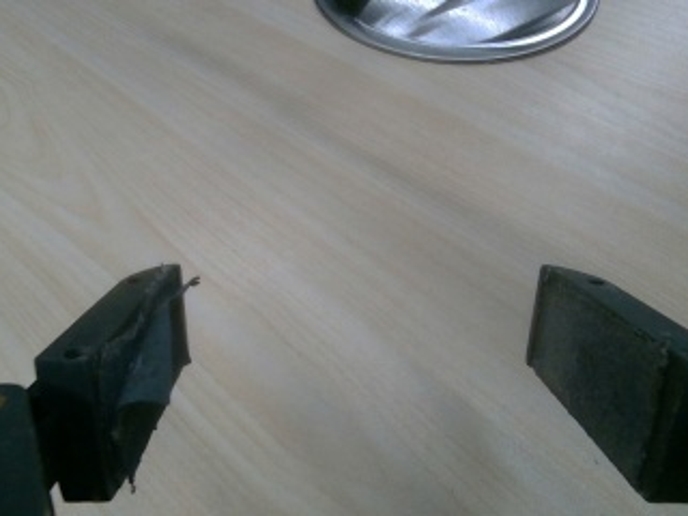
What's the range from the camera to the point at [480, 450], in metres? It's roughly 0.123 m from the lens.
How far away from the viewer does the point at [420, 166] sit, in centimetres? The camera is 17.9 cm from the point at [420, 166].
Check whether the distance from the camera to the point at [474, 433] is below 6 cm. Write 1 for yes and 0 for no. 0
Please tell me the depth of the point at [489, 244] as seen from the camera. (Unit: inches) Somewhere near 6.3 in.
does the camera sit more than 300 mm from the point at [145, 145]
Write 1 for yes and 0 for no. 0
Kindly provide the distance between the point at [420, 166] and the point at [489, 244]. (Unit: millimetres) approx 41 mm
